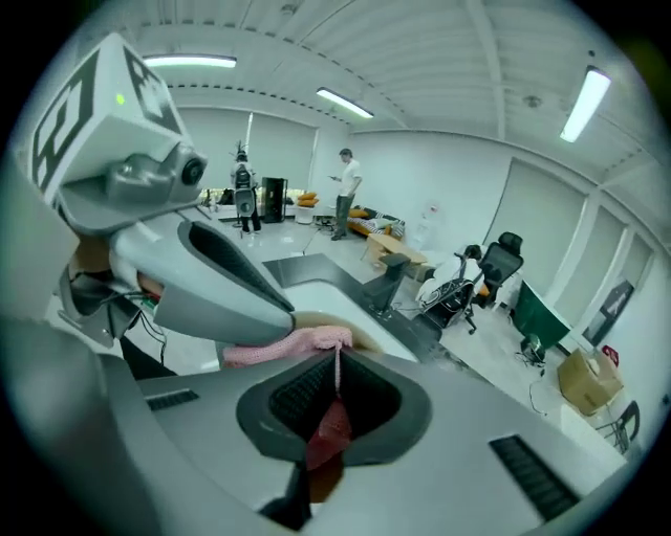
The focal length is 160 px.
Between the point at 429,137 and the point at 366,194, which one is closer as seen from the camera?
the point at 429,137

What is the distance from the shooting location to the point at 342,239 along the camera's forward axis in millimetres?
3274

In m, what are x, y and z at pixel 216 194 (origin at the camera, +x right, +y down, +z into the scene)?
(-2.563, -1.571, 2.630)

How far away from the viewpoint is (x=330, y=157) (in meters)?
3.616

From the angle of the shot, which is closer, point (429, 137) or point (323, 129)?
point (429, 137)

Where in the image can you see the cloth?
[304,344]

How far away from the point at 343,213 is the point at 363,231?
69.1 cm

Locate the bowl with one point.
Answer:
[320,318]

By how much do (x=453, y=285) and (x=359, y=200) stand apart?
3.465 m

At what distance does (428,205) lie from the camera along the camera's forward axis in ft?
8.677

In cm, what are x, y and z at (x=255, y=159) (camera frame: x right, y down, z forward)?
(-180.5, -236.0, 276.2)

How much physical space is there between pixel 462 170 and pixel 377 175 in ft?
6.101

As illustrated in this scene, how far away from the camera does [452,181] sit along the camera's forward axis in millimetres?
2335

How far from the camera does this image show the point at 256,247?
7.640 feet

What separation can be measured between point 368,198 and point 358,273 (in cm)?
242.0

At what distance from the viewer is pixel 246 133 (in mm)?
2346

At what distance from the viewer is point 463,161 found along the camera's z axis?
6.796 ft

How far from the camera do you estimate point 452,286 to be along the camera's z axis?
3.716 ft
